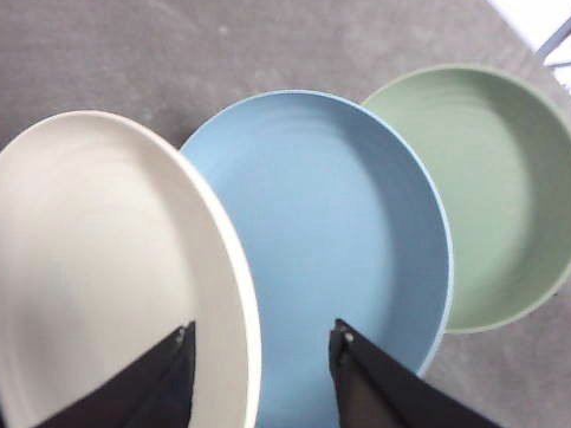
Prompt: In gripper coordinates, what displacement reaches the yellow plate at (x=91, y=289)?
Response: 8.5 cm to the left, 4.8 cm down and 12.2 cm forward.

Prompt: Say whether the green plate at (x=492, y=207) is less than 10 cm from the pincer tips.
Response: No.

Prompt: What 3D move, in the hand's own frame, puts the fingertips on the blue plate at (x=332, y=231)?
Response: 4.1 cm to the right, 4.0 cm down and 18.3 cm forward.

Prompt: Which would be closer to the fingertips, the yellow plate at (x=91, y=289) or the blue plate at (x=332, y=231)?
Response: The yellow plate.

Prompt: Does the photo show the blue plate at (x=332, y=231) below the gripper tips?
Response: No.

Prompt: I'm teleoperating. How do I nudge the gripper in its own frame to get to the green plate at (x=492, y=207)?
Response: 17.0 cm to the right, 5.3 cm down and 26.9 cm forward.

